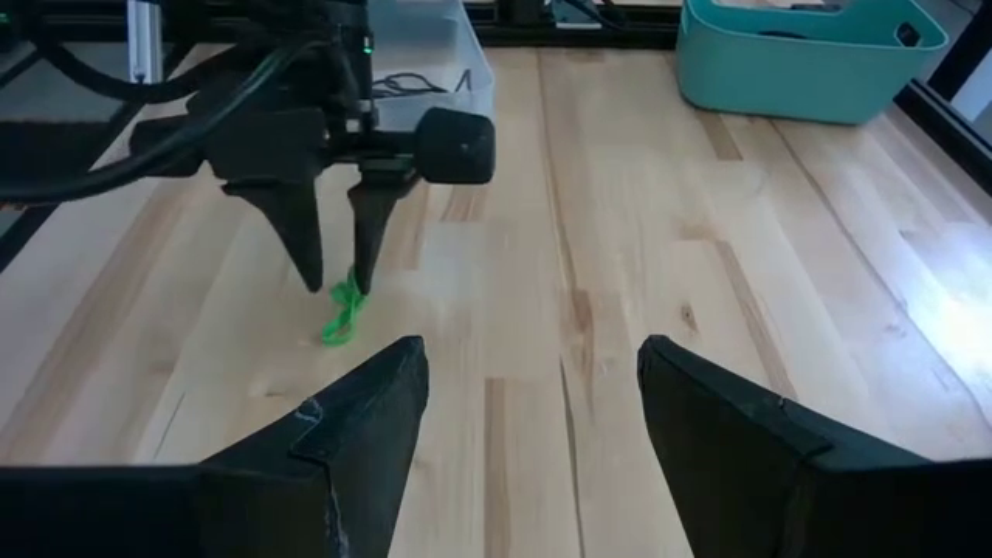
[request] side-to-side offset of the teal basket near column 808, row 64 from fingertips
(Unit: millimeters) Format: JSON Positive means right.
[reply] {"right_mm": 250}
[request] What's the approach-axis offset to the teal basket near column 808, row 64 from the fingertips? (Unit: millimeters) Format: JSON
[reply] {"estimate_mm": 355}
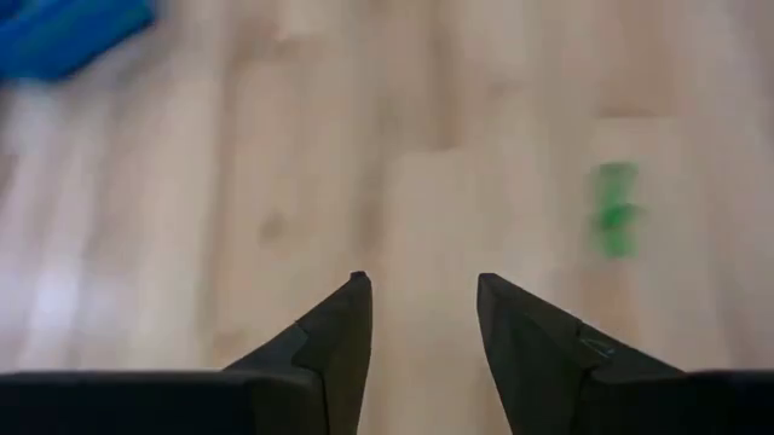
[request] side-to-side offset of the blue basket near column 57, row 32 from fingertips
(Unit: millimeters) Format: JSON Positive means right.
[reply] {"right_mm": -269}
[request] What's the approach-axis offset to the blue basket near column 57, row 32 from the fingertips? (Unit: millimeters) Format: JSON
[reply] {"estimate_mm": 235}
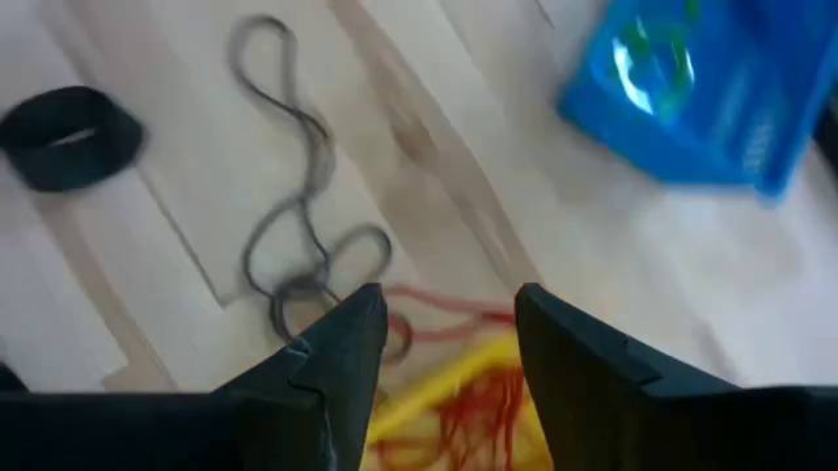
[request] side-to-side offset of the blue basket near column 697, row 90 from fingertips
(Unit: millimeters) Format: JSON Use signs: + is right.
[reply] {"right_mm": 159}
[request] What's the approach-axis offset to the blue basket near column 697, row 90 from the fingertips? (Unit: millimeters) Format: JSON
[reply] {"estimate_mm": 174}
